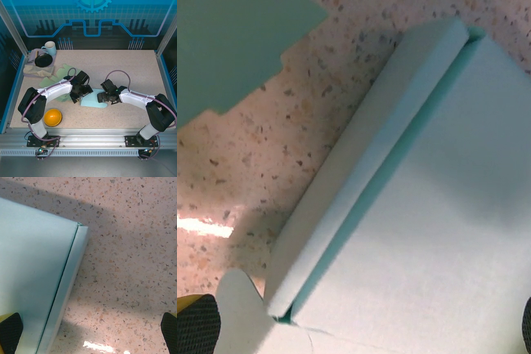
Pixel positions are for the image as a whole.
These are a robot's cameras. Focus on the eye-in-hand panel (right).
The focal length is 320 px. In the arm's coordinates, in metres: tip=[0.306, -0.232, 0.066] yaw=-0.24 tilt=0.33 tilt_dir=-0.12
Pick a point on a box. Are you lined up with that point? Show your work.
Box: pixel (456, 212)
Spot straight below the gripper: (357, 283)
Error right in the image ≈ 0.034 m
Error up in the image ≈ 0.021 m
Image right, in the arm's axes = (cos(yaw), sin(yaw)) = (cos(-0.24), sin(-0.24)) = (0.971, -0.238)
Image up, in the arm's axes = (-sin(yaw), cos(yaw)) = (0.238, 0.971)
Move = error right * image right + error up * image up = 0.034 * (0.971, -0.238) + 0.021 * (0.238, 0.971) = (0.038, 0.012) m
Target = tip + move = (0.306, -0.232) + (0.038, 0.012) = (0.344, -0.220) m
Distance to move = sqrt(0.038^2 + 0.012^2) = 0.040 m
Lined up (within 0.02 m)? 0.040 >= 0.02, so no
